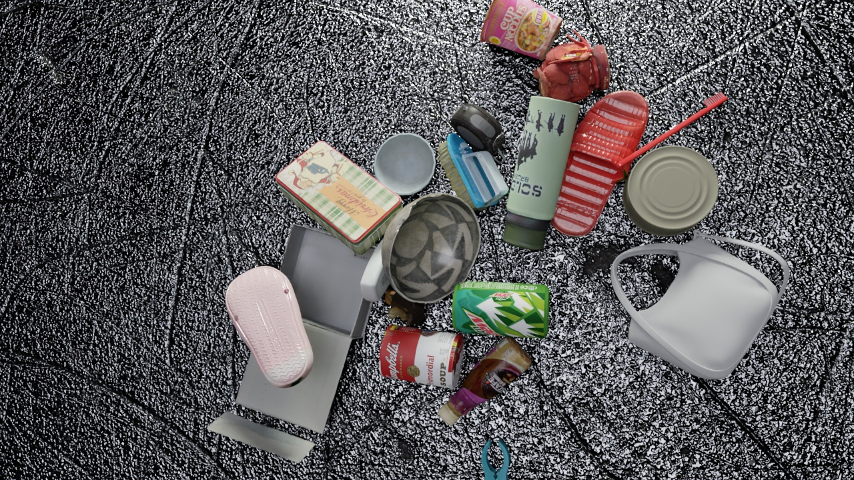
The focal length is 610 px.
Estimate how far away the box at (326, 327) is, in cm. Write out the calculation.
Edges: (340, 241), (255, 447)
Actual size ≈ 37.2 cm
Size in pixels = √((340 - 255)² + (447 - 241)²) = 223 px
Distance from the camera = focal length × actual size / size in pixels = 610 × 37.2 / 223 = 101.8 cm
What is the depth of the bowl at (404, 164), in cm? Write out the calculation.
Edges: (404, 133), (404, 195)
Actual size ≈ 10.6 cm
Size in pixels = 195 - 133 = 62 px
Distance from the camera = focal length × actual size / size in pixels = 610 × 10.6 / 62 = 104.3 cm
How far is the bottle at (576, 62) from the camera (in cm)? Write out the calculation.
Edges: (533, 72), (609, 72)
Actual size ≈ 12.0 cm
Size in pixels = 609 - 533 = 76 px
Distance from the camera = focal length × actual size / size in pixels = 610 × 12.0 / 76 = 96.3 cm
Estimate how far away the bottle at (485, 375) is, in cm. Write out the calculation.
Edges: (444, 422), (521, 347)
Actual size ≈ 17.0 cm
Size in pixels = √((521 - 444)² + (422 - 347)²) = 107 px
Distance from the camera = focal length × actual size / size in pixels = 610 × 17.0 / 107 = 96.9 cm
